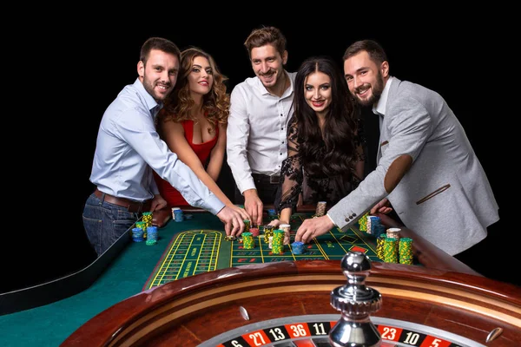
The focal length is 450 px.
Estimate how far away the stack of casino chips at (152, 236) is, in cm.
282.8
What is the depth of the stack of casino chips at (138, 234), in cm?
288.9
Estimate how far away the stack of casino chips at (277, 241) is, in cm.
259.2
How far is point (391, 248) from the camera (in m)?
2.377
